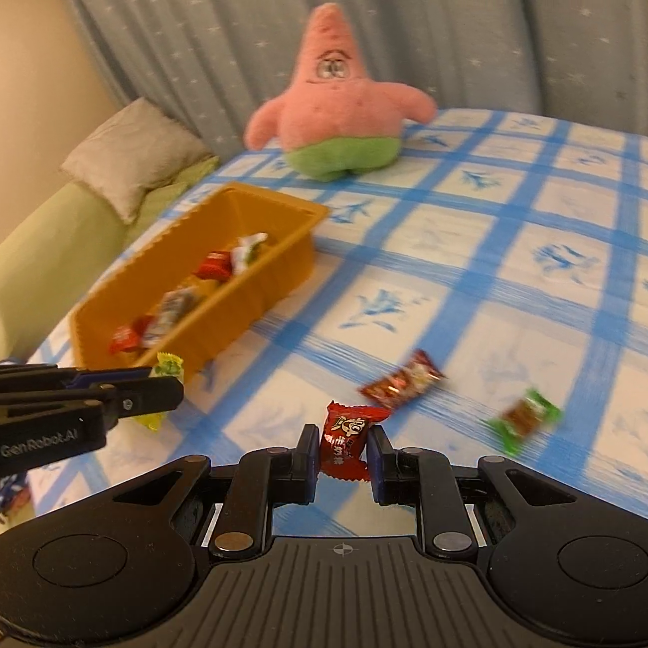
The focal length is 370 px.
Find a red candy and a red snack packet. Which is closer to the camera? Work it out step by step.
Red candy: pixel (217, 266), depth ≈ 38.0 cm
Red snack packet: pixel (347, 426), depth ≈ 14.0 cm
Compare the depths: 14.0 < 38.0
Answer: red snack packet
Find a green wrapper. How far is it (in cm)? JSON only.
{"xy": [533, 412], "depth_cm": 19.5}
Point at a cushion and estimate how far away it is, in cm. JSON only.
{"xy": [137, 151], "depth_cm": 102.7}
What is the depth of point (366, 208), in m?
0.405
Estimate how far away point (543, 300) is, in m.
0.255
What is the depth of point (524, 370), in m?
0.228
